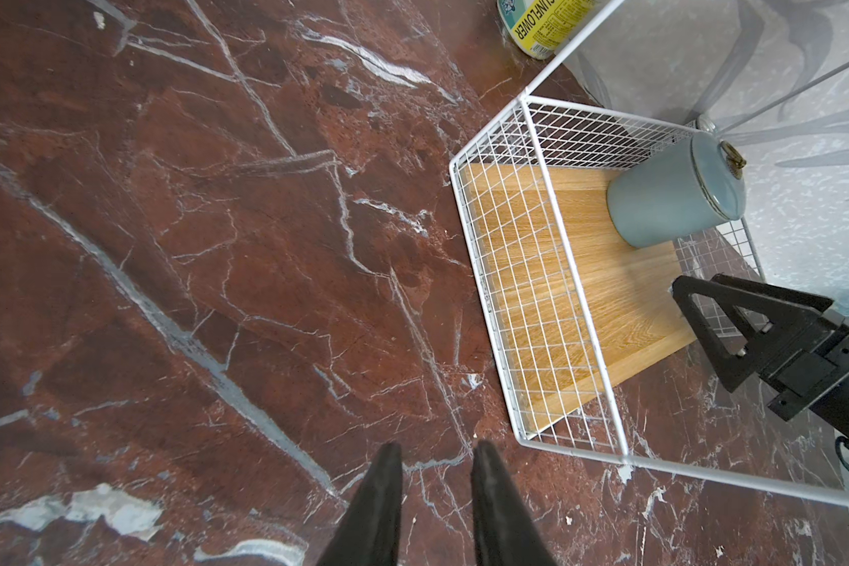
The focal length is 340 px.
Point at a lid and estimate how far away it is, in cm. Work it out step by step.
Location: (719, 162)
Edges: (718, 140), (718, 212)
Size in the image = 212 - 140 = 72 px
Real size ≈ 6.2 cm
Distance = focal length × real size / size in the image = 340 × 6.2 / 72 = 29.3 cm
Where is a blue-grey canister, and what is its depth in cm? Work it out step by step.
Location: (674, 196)
Edges: (665, 149), (691, 233)
Size in the image = √((691 - 665)² + (233 - 149)²) = 88 px
Real size ≈ 7.5 cm
Distance = focal length × real size / size in the image = 340 × 7.5 / 88 = 29.0 cm
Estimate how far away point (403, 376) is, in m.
0.210
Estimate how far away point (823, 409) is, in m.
0.226
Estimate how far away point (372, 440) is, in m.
0.192
